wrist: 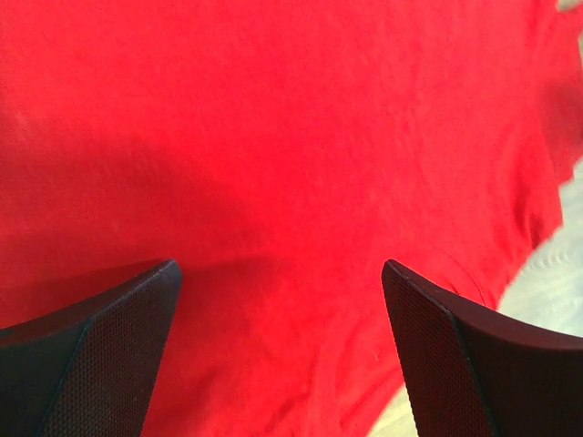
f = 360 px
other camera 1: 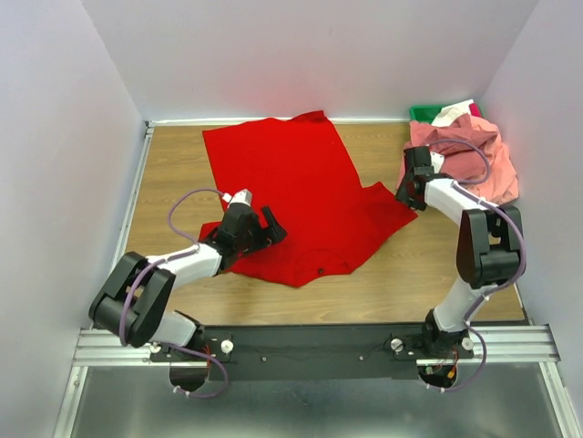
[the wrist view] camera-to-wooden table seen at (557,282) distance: 16.1 inches
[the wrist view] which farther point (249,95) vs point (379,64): Point (379,64)
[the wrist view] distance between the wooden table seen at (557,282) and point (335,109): 15.0 inches
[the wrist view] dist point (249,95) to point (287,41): 1.3 inches
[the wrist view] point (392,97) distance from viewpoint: 8.4 inches
